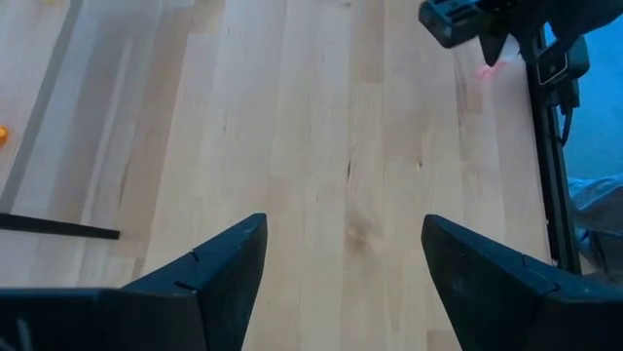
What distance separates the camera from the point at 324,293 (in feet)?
1.18

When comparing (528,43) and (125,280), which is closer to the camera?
(125,280)

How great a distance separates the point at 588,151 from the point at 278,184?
1.27 metres

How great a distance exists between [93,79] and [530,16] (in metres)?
0.55

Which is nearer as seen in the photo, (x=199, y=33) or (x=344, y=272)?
(x=344, y=272)

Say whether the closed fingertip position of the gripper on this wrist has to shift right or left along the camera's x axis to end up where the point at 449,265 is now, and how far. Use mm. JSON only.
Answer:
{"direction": "right", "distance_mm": 27}

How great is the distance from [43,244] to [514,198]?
582 millimetres

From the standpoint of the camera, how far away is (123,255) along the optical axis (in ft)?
1.25

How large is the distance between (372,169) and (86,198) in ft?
1.21

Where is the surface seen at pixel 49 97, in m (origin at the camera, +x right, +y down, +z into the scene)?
(-0.244, -0.075, 0.287)

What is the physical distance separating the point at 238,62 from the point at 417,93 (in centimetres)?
25.1

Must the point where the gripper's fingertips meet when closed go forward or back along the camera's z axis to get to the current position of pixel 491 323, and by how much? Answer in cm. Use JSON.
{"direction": "back", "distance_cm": 3.9}

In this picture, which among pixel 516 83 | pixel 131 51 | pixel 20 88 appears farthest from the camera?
pixel 131 51

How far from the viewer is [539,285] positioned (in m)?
0.06

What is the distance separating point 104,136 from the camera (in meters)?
0.42

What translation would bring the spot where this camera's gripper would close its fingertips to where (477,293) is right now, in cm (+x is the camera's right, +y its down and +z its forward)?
(2.9, 0.9, -3.4)

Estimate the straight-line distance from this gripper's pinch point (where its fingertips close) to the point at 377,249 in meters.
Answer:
0.27

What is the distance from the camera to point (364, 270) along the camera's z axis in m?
0.36

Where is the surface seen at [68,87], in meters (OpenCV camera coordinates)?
(-0.352, -0.131, 0.447)

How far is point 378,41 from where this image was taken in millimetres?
442

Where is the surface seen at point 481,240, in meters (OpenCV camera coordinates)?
(0.045, 0.016, 0.084)

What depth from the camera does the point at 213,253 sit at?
0.08 m

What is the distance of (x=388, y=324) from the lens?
0.35 meters

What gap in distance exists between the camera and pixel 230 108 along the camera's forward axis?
426 millimetres

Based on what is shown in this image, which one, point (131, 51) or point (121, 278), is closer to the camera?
point (121, 278)

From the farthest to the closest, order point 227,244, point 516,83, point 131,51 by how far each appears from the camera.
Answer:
point 131,51 → point 516,83 → point 227,244

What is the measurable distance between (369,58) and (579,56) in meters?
0.24
